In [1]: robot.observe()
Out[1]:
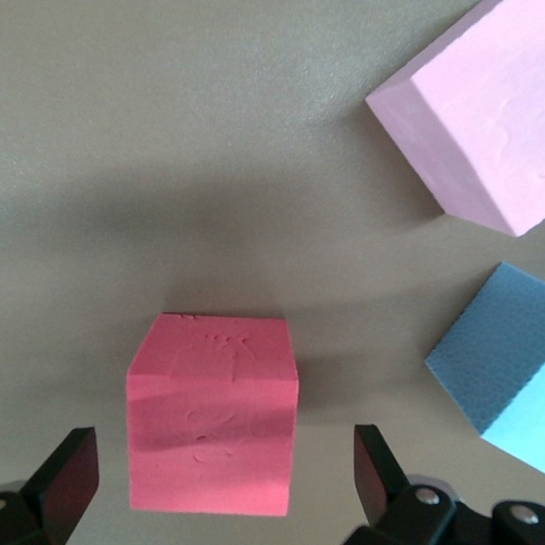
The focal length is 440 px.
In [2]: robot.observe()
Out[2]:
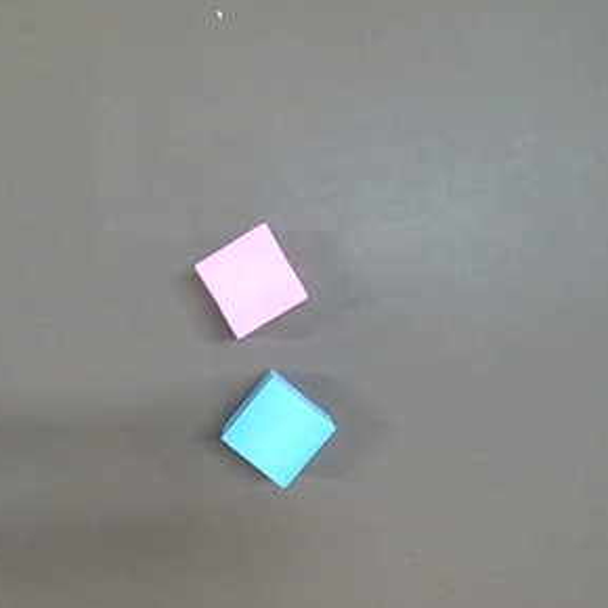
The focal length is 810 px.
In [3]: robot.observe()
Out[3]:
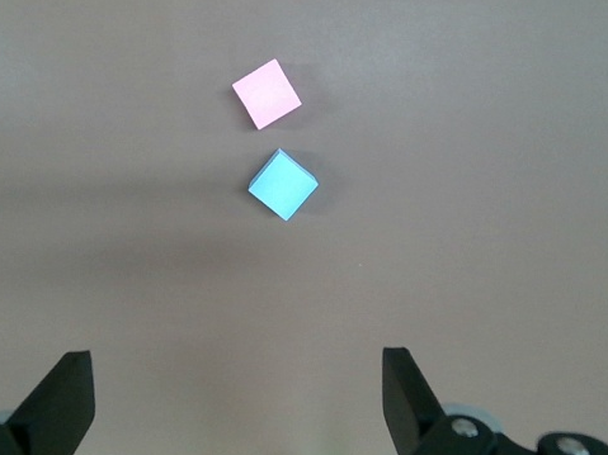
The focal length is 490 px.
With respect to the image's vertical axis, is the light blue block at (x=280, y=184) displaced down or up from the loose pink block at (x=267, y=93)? Down
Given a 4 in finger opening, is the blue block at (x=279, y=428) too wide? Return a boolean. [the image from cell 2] False
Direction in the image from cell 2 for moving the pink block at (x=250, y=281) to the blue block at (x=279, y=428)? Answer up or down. Down
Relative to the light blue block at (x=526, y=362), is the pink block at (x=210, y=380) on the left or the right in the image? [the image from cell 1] Left
